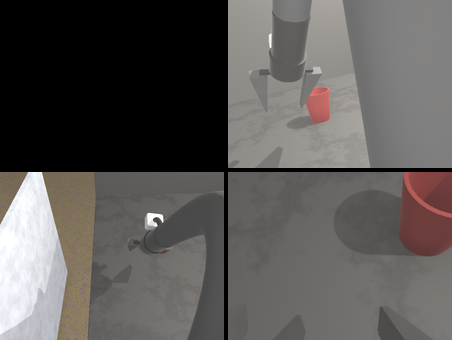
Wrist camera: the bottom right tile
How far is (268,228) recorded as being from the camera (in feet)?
0.808

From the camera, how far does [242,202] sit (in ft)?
0.863

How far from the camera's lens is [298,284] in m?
0.218

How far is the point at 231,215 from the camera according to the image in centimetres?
25.6

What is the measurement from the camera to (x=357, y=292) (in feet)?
0.698

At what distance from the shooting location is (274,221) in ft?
0.820
